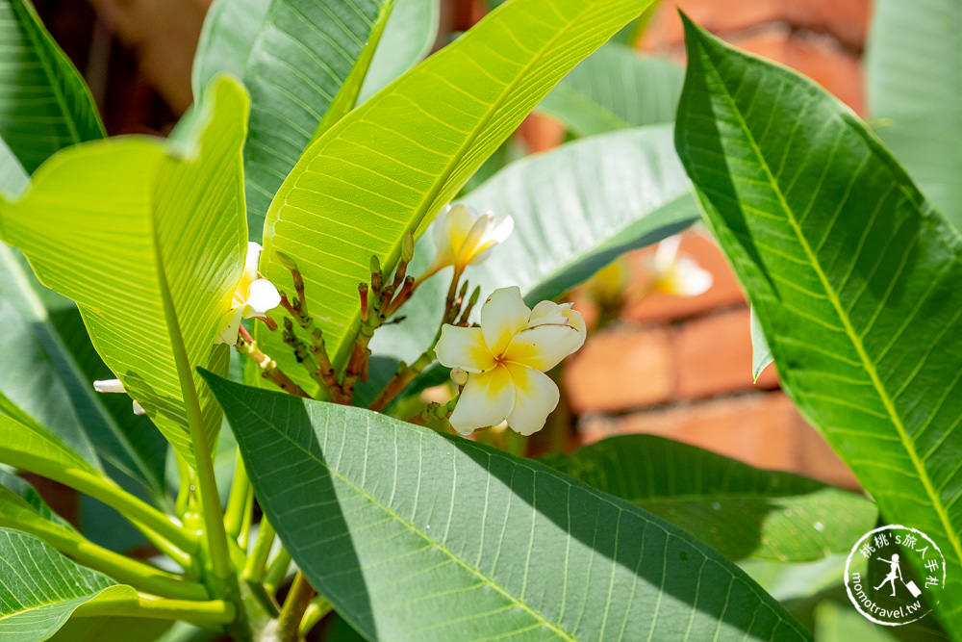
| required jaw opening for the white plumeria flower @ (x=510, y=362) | 6.7cm |
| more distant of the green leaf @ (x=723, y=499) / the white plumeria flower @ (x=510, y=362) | the green leaf |
